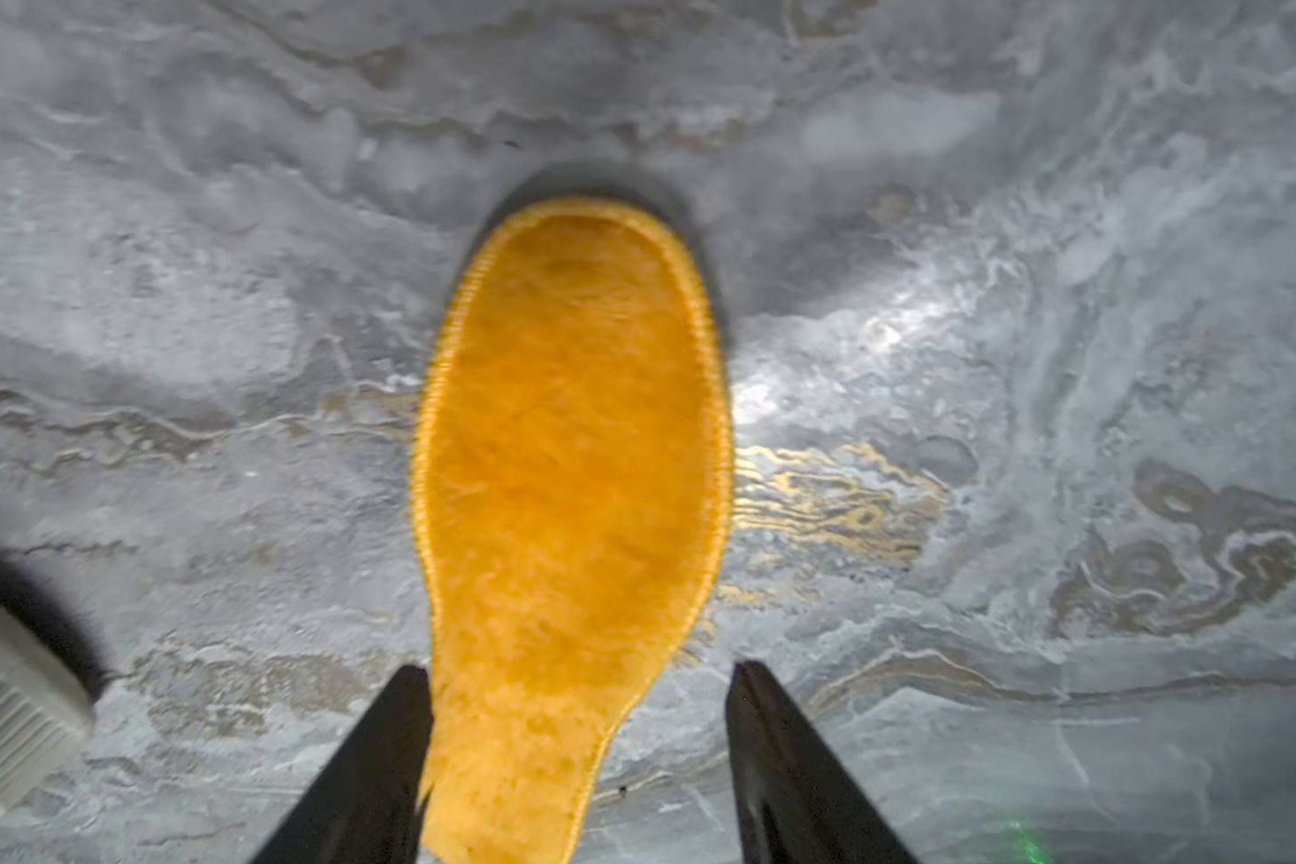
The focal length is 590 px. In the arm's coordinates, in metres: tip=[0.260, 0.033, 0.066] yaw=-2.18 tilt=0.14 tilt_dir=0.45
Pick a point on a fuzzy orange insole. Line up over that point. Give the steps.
Fuzzy orange insole: pixel (572, 493)
Going straight down, the gripper lands at: (616, 504)
Error right in the picture ≈ -0.010 m
Error up in the picture ≈ 0.003 m
Picture right, in the arm's axes = (cos(yaw), sin(yaw)) = (cos(-2.18), sin(-2.18)) = (-0.572, -0.820)
Picture up, in the arm's axes = (-sin(yaw), cos(yaw)) = (0.820, -0.572)
Move = error right × picture right + error up × picture up = -0.010 × (-0.572, -0.820) + 0.003 × (0.820, -0.572) = (0.008, 0.006) m
New position = tip + move = (0.260, 0.033) + (0.008, 0.006) = (0.268, 0.039) m
Length of the move = √(0.008² + 0.006²) = 0.010 m
Lined up before moving (within 0.02 m)? 0.010 < 0.02, so yes
